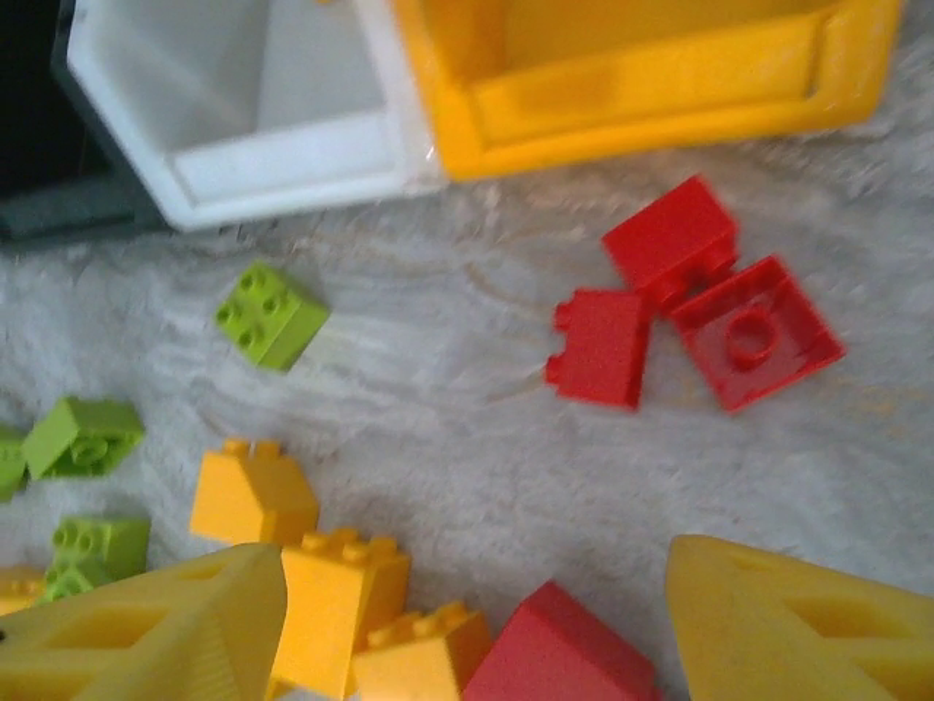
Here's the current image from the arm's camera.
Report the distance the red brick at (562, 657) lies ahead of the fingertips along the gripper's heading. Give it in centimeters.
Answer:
2.9 cm
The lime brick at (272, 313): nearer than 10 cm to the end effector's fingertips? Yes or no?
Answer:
no
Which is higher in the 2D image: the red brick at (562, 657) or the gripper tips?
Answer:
the gripper tips
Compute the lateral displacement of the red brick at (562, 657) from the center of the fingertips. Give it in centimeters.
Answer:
2.3 cm to the right
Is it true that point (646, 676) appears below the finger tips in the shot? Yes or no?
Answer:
yes
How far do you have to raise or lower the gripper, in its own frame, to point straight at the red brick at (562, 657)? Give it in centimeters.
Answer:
6.2 cm down
